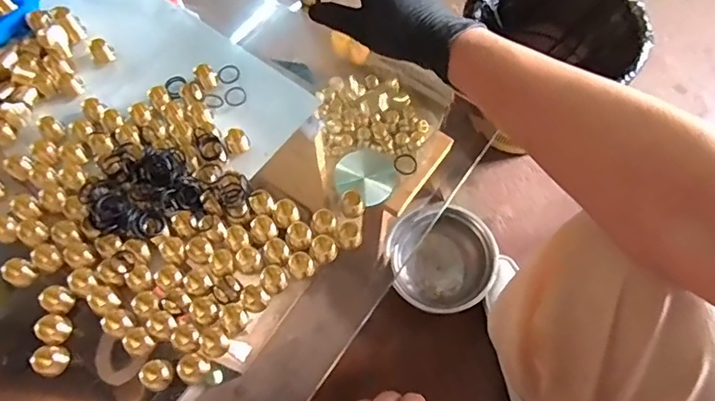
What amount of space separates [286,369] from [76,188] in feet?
1.80

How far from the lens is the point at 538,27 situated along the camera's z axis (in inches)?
38.64

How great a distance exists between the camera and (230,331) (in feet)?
1.28

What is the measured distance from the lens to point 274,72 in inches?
19.11

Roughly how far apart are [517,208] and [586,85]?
602mm

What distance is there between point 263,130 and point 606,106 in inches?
10.68

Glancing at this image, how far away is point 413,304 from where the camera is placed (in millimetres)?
845

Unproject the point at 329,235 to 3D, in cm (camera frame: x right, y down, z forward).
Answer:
(-2.2, 2.7, 41.5)

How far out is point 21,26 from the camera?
0.48 meters

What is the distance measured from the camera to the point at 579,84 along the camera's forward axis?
0.38 m

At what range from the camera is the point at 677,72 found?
110.3cm

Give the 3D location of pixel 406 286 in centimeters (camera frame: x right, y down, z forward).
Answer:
(8.4, 14.6, 89.6)

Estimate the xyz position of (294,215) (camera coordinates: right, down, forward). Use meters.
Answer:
(-0.051, 0.012, 0.426)

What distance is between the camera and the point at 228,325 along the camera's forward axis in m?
0.39

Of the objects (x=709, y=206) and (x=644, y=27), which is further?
(x=644, y=27)

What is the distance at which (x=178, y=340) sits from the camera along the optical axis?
0.38 metres

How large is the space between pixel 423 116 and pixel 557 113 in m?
0.37

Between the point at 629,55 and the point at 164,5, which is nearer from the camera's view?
the point at 164,5

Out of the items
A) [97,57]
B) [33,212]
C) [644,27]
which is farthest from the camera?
[644,27]

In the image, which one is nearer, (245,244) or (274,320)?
(245,244)

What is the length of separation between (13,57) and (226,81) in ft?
0.58

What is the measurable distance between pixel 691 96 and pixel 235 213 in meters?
1.05

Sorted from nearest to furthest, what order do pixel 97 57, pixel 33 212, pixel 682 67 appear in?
pixel 33 212, pixel 97 57, pixel 682 67
